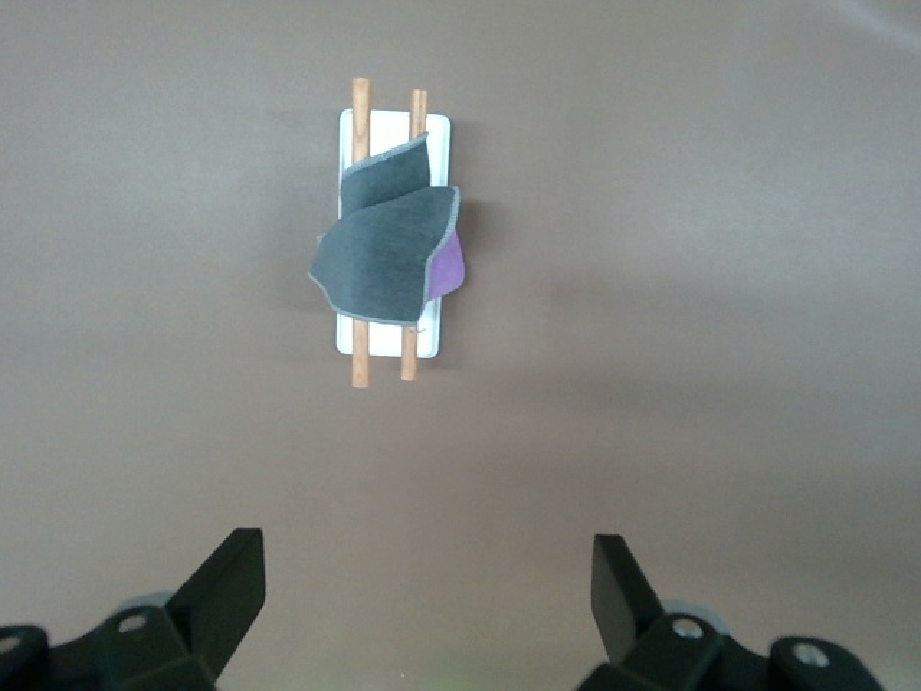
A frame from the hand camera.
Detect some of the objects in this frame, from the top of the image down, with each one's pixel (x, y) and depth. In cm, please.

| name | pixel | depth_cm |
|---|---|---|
| wooden stick | [361, 87] | 41.4 |
| wooden stick | [419, 97] | 44.0 |
| white rectangular tray | [389, 130] | 53.6 |
| dark gray cloth | [374, 264] | 44.0 |
| purple object | [446, 275] | 51.5 |

